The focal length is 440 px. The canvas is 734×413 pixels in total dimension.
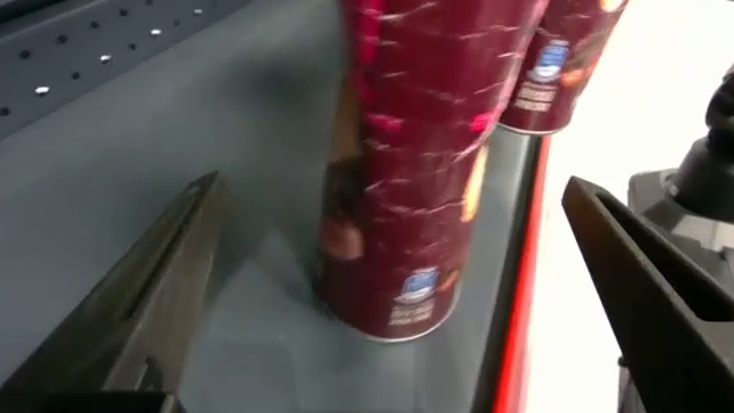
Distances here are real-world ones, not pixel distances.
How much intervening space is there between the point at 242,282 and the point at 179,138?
12.2 centimetres

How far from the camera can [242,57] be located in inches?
14.08

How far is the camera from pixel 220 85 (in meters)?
0.326

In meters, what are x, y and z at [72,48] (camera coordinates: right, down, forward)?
(-0.192, -0.103, 0.278)

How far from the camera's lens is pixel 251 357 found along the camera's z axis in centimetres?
18.6

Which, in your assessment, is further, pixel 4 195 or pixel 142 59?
pixel 142 59

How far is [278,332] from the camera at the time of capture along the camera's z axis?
0.641 ft

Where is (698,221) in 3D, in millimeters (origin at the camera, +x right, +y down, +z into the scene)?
(370, 16, 478)

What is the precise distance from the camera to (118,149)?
0.267 meters

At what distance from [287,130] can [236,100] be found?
53 mm

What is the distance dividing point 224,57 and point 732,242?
1.766ft

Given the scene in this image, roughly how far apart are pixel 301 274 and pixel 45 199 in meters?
0.151

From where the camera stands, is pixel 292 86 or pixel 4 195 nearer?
pixel 4 195

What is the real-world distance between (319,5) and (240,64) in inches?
5.75

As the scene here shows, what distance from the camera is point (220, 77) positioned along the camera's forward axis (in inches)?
13.13

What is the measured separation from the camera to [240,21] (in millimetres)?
406

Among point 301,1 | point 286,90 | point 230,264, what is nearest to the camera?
point 230,264

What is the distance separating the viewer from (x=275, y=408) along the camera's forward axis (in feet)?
0.570

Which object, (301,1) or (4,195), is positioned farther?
(301,1)

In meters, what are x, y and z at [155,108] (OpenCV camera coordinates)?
(-0.147, -0.068, 0.299)

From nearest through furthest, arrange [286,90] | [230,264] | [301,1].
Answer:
1. [230,264]
2. [286,90]
3. [301,1]

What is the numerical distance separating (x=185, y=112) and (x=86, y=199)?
0.091 metres

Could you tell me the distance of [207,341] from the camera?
7.42 inches
